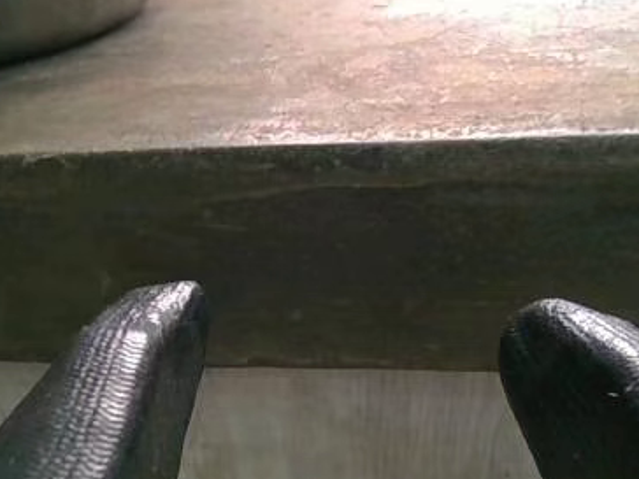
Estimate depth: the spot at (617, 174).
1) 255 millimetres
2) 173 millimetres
2) 173 millimetres
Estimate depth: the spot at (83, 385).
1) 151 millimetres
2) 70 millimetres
2) 70 millimetres
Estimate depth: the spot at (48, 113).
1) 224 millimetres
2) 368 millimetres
1) 224 millimetres
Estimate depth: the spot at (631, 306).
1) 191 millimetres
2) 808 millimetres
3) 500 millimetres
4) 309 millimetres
1) 191 millimetres
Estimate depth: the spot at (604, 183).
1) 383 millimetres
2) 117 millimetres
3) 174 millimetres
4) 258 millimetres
3) 174 millimetres
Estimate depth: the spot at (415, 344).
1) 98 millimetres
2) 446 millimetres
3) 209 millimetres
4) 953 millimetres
3) 209 millimetres
